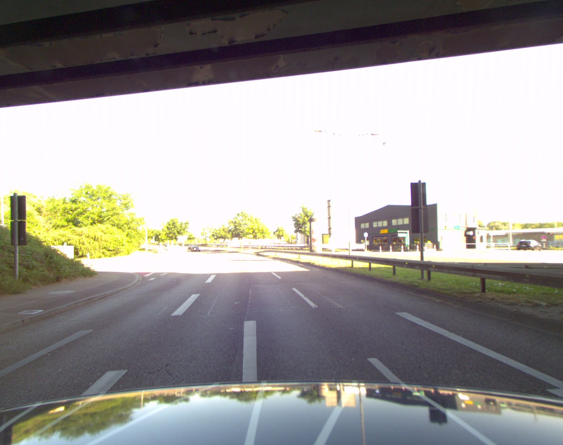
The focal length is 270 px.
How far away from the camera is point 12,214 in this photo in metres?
9.01

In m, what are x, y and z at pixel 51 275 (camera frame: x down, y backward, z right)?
(2.41, -11.38, -10.41)

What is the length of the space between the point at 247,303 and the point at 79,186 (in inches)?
2398

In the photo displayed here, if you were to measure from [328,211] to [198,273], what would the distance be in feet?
42.4

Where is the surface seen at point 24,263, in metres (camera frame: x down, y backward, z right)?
(1.70, -10.53, -10.80)

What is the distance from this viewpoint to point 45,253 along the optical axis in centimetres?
1271

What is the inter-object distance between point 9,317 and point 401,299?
10.1 meters

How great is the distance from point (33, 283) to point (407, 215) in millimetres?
49166

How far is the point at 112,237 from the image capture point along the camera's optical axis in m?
43.1

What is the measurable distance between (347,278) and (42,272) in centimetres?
1340

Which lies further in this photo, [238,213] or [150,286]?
[238,213]

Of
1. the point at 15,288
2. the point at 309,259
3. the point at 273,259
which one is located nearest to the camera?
the point at 15,288

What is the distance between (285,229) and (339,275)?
2052 inches

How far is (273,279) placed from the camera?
12.9 m

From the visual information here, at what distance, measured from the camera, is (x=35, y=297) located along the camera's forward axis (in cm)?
826

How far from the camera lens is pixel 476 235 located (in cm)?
4548

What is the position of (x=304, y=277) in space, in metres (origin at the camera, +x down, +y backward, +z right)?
(2.74, -13.23, 1.10)

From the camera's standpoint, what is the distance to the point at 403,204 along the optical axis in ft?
159

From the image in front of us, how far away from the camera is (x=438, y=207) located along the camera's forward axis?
43082 millimetres

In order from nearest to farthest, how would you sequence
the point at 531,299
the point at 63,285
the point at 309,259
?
the point at 531,299, the point at 63,285, the point at 309,259

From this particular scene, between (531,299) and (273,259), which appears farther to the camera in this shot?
(273,259)

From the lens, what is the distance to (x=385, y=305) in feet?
23.4

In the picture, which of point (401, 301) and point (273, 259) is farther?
point (273, 259)
